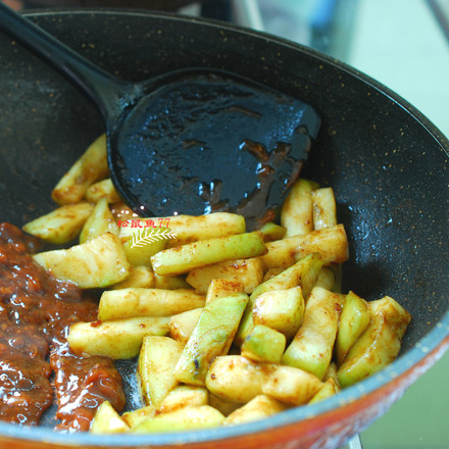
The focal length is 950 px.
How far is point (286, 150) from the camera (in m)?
0.48
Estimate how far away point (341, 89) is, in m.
0.48
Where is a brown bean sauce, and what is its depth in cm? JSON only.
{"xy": [3, 335], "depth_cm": 43.8}
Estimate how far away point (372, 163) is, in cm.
47.3
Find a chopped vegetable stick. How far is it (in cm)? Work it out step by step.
Pixel: (83, 173)
Endpoints: (58, 203), (105, 135)
Size in pixels = sqrt((105 - 58)**2 + (203 - 135)**2) = 83 px
True size ~ 4.5 cm
Depth = focal length * true size / size in pixels = 950 * 4.5 / 83 = 51.5 cm
